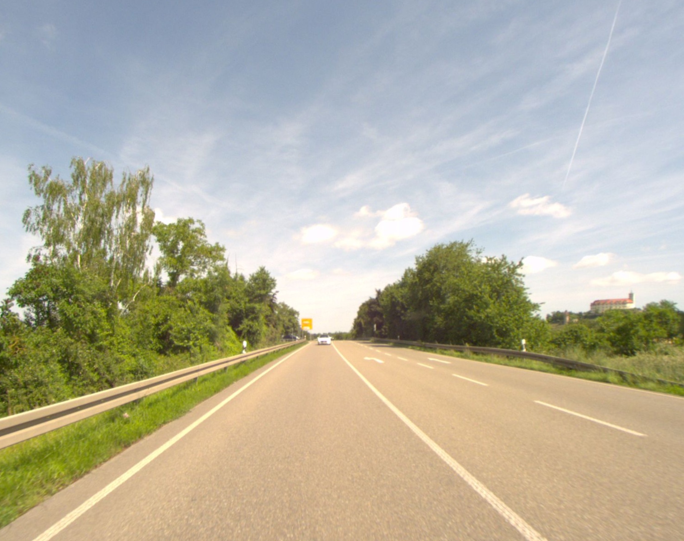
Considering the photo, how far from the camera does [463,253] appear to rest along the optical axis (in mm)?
48128

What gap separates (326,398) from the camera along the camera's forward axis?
404 inches

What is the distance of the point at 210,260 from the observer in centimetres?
3496

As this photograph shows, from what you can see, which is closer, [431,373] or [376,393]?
[376,393]

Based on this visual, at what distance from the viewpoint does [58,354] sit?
34.5 ft

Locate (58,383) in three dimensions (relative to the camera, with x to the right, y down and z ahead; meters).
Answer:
(-7.36, 2.87, 9.86)

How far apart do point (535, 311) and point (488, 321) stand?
5.91m

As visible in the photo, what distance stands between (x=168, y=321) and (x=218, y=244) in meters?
11.7

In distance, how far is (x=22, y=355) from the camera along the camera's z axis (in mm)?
10323

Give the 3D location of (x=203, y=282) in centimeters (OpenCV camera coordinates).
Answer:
(-1028, 91, 3011)

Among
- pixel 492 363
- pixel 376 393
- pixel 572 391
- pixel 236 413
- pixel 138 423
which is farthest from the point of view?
pixel 492 363

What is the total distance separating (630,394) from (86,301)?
611 inches

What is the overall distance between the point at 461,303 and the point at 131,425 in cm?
3638

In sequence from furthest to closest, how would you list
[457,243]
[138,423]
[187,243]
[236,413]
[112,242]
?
[457,243] > [187,243] > [112,242] > [236,413] > [138,423]

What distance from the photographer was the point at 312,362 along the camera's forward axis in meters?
23.7

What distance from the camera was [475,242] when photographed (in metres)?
52.1

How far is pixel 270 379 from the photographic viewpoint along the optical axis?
14.9 meters

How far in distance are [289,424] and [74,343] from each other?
820 centimetres

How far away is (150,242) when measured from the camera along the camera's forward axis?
21234 millimetres

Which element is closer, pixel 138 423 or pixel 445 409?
pixel 138 423

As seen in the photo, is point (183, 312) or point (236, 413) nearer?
point (236, 413)

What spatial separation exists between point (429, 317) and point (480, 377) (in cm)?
3411

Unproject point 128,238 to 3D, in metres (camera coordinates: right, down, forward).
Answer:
(-10.75, -1.55, 20.47)
